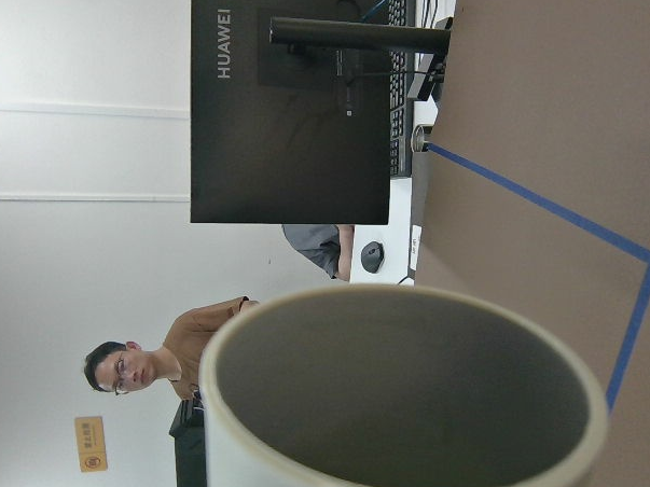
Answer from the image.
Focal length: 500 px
The z-distance from the camera to the spot at pixel (139, 296) is 2681 millimeters.
Seen from the camera, the spot at pixel (289, 449) lies at a depth of 142 millimeters.
From the viewpoint of this photo, the spot at pixel (152, 369) is 2062 millimeters away.
From the viewpoint of this photo, the spot at pixel (538, 126) is 486 millimeters away.
Seen from the camera, the spot at pixel (282, 317) lies at a depth of 136 millimeters.
Behind the spot at pixel (243, 120), at a greater camera distance, sits the spot at pixel (100, 13), by 1532 millimeters.
The 3D distance between the spot at pixel (152, 369) and the spot at pixel (139, 296) comes to 718 millimeters.
